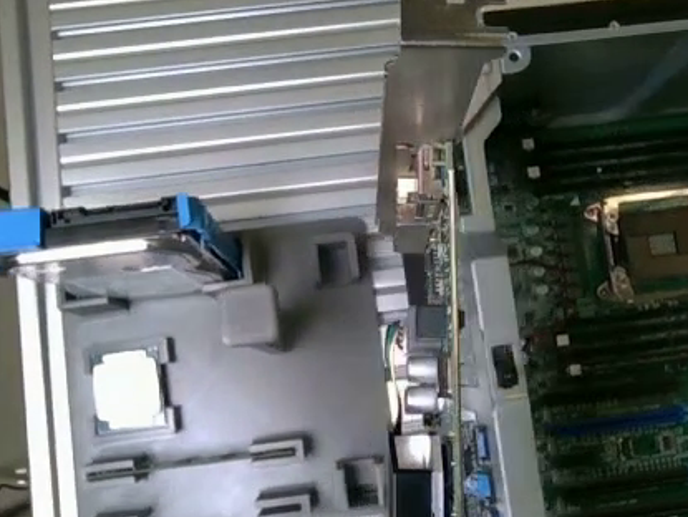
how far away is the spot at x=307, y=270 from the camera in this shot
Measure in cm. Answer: 46.5 cm
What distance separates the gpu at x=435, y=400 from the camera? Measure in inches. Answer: 5.2 in
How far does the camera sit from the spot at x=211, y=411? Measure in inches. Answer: 17.6 in
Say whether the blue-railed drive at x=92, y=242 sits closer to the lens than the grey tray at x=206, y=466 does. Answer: Yes
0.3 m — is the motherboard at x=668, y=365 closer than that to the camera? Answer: No
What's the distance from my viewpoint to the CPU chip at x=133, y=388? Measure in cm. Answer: 43.9 cm
